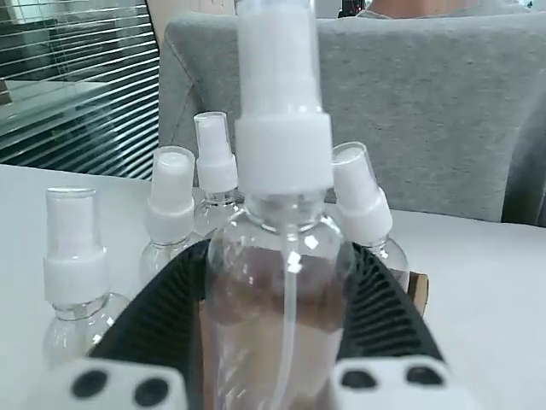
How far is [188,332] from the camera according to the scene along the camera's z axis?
0.09m

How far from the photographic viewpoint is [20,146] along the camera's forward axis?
79.6 centimetres

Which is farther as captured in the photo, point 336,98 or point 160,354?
point 336,98

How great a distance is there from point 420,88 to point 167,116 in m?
0.27

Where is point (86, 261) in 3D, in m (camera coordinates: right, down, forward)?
(-0.074, 0.021, 0.146)

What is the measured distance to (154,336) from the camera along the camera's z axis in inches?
3.52

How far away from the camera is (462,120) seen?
318 mm

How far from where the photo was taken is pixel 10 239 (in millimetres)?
420

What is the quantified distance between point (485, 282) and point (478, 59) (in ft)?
0.57

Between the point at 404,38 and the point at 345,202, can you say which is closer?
the point at 345,202

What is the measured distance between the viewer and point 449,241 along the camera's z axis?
35.2 cm

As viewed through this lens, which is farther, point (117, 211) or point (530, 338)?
point (117, 211)

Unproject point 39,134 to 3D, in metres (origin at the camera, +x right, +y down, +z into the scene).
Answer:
(-0.525, -0.153, 0.837)

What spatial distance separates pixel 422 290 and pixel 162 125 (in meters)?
0.34

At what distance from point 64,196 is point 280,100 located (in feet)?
0.31

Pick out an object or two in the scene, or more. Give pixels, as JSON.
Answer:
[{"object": "clear bottle", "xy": [281, 231]}]

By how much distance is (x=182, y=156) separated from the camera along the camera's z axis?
0.564 ft

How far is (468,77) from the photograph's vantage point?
0.30 metres
